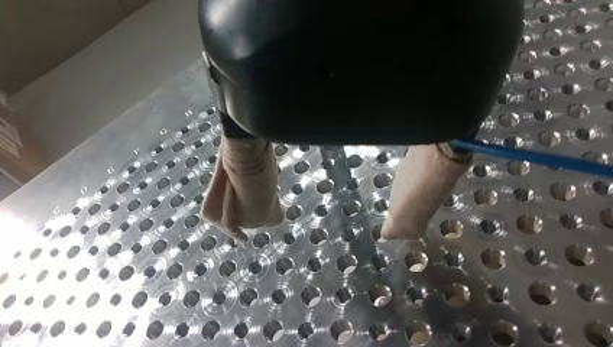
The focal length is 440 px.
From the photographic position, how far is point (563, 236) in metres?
0.162

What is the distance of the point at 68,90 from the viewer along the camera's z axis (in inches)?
75.91

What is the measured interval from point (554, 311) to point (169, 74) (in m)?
1.773

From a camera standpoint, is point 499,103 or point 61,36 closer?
point 499,103

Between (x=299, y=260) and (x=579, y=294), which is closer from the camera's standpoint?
(x=579, y=294)

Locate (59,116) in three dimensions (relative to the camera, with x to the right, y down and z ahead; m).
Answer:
(-1.026, -0.289, 1.800)

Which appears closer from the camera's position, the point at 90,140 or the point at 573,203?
the point at 573,203

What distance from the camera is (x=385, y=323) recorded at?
16.3cm

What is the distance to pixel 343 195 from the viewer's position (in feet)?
0.677

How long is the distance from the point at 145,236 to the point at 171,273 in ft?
0.109

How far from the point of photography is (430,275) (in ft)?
0.554

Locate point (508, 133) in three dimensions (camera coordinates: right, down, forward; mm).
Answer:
(88, -24, 198)

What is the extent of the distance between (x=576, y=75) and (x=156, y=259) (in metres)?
0.220

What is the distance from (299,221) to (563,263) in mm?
107

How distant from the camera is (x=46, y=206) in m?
0.276

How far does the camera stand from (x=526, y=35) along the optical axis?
0.233 m

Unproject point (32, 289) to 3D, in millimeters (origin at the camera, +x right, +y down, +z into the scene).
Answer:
(-149, 55, 235)

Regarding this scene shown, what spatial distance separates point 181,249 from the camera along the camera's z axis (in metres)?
0.218

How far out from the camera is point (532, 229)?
0.549 feet

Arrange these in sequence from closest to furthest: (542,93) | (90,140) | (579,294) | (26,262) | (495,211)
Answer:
(579,294) → (495,211) → (542,93) → (26,262) → (90,140)

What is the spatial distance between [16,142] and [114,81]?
18.15 inches

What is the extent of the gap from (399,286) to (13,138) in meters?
1.774

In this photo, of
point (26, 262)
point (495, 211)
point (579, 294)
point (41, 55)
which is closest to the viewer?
point (579, 294)
